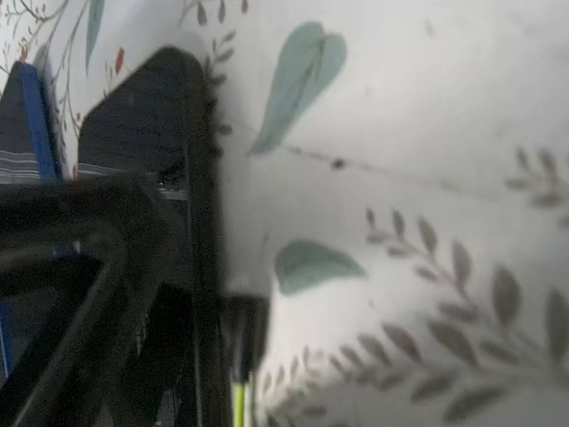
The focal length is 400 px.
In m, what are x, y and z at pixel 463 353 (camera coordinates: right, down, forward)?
(0.029, 0.022, 0.067)

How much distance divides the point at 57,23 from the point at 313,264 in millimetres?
183

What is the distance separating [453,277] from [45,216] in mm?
66

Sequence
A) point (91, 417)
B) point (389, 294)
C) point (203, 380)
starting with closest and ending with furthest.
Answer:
point (91, 417)
point (389, 294)
point (203, 380)

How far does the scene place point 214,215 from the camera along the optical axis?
4.28 inches

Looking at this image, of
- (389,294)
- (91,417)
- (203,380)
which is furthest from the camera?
(203,380)

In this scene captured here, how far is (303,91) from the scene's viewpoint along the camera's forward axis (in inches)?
3.70

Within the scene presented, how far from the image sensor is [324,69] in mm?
91

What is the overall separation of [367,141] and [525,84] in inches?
1.04

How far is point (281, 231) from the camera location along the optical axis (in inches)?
3.70

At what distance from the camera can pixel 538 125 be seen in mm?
65

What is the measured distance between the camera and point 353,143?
84 mm

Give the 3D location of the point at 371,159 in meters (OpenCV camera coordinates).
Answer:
(0.016, -0.009, 0.082)

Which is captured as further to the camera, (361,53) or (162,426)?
(162,426)

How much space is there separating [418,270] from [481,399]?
22 millimetres

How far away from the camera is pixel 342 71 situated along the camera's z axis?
0.289ft

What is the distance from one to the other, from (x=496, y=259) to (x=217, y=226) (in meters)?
0.067

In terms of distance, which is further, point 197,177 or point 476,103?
point 197,177

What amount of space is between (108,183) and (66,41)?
15.3 cm

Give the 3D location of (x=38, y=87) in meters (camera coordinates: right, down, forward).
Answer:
(-0.118, -0.055, 0.191)

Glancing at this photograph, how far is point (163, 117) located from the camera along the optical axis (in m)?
0.117

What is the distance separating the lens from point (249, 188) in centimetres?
10.2

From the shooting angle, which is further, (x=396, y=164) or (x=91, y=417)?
(x=396, y=164)
